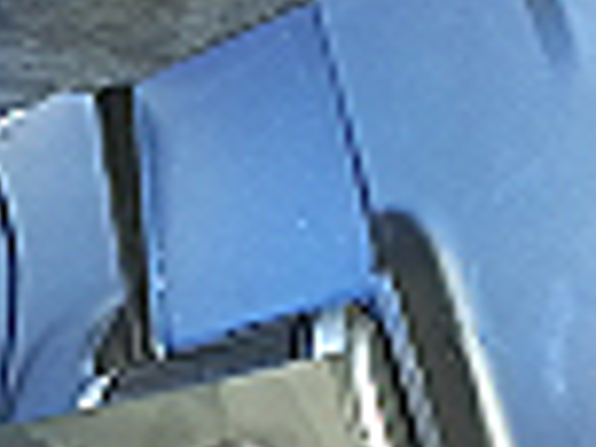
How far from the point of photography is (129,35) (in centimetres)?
84.8

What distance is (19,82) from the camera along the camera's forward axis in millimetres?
902

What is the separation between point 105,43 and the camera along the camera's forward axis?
85.8cm

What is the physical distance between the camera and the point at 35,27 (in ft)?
2.962

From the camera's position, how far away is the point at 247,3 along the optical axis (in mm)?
796
